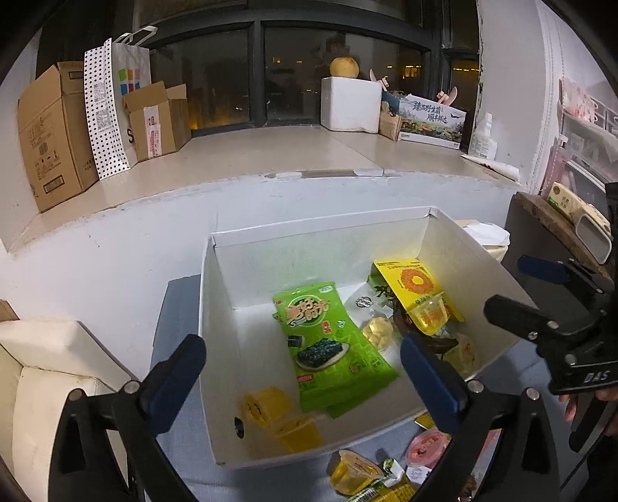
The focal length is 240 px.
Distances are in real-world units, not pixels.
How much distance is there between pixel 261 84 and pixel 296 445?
0.91 meters

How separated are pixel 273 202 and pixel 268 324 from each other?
0.19m

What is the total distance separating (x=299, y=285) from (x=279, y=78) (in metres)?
0.77

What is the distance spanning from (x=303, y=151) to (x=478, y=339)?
1.445 feet

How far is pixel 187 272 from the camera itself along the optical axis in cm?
39.9

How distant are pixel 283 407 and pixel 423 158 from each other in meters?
0.55

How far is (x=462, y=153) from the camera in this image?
0.63 m

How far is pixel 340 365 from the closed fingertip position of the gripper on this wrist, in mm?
103

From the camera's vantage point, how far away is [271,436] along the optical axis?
0.580 feet

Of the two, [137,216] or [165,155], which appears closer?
[137,216]

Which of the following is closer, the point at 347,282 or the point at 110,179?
the point at 347,282

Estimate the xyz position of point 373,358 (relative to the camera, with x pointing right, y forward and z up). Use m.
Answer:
(0.068, 0.217, -0.090)

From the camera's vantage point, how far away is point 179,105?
0.51 m

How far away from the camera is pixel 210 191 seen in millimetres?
321

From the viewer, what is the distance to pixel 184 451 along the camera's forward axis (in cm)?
16.0

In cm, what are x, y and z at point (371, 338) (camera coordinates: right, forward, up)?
(7.3, 24.6, -7.7)

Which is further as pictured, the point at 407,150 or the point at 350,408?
the point at 407,150

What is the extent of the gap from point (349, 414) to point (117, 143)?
0.72 meters

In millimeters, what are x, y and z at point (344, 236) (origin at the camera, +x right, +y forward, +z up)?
(47, 272, 36)

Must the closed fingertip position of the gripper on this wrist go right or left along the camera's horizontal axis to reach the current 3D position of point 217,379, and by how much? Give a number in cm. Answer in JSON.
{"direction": "left", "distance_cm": 5.9}

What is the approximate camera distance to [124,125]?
398 mm

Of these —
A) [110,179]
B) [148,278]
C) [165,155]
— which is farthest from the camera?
[165,155]

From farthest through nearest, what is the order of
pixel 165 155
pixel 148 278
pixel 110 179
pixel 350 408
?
pixel 165 155
pixel 110 179
pixel 148 278
pixel 350 408

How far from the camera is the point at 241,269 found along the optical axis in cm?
26.3

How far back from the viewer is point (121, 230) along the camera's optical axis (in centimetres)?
31.1

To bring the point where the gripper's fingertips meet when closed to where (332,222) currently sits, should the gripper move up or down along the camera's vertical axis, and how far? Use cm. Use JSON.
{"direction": "up", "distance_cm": 8.4}

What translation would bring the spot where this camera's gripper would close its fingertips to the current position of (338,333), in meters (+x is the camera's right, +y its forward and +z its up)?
(0.035, 0.105, -0.033)
